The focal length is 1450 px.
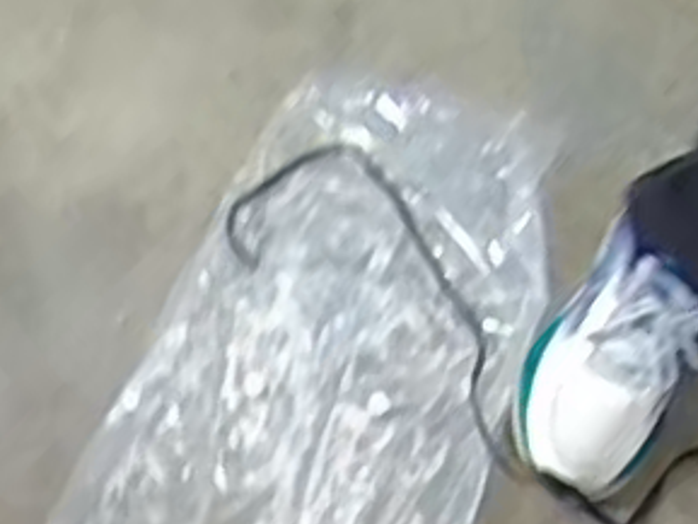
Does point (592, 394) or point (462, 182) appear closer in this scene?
point (592, 394)

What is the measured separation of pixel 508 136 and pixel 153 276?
30.5cm

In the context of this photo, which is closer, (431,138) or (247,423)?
(247,423)

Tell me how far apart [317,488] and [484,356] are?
0.537 ft

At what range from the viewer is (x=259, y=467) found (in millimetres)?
1048

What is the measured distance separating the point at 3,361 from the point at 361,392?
0.30 metres

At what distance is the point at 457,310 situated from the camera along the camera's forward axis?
1.12 m

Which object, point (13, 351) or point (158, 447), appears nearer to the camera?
point (158, 447)

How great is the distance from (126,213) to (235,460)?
235 mm

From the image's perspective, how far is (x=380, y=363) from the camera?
43.53 inches

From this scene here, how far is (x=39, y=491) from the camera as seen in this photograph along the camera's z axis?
3.403 feet

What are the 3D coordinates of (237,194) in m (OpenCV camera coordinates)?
(-0.089, -0.054, 1.161)

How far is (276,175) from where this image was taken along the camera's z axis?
119.6cm

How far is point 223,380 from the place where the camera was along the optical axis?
1102 millimetres

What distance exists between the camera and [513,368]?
1.07m

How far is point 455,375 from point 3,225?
0.40 metres

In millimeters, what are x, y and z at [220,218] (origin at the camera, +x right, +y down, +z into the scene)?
(-102, -35, 1157)

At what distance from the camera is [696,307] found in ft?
3.27

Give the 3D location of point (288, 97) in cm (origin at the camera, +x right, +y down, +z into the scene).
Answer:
(-5.2, -14.3, 126.7)

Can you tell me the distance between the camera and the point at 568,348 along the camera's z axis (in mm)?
1021

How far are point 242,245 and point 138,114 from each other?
0.19m
